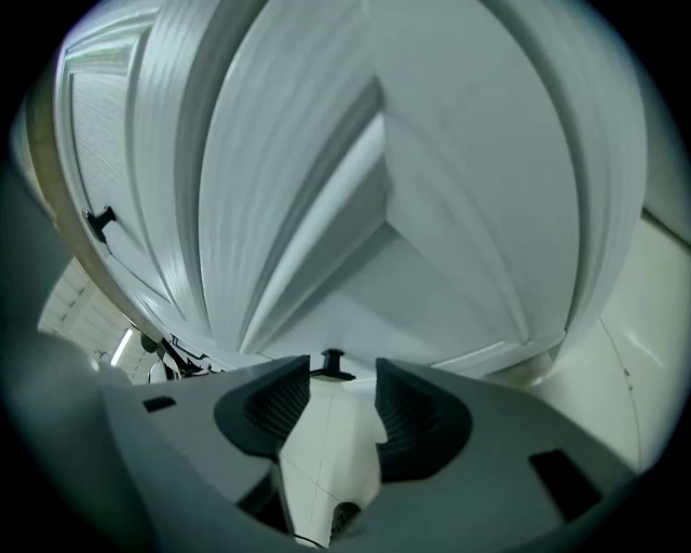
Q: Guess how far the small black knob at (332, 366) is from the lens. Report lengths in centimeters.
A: 11.6cm.
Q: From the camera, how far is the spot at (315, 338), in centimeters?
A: 11.4cm.
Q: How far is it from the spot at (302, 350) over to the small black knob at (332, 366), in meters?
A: 0.035m.
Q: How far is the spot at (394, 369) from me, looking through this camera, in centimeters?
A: 7.8cm.
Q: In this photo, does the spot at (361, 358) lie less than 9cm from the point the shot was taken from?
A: No.
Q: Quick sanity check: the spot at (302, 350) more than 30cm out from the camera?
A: No.
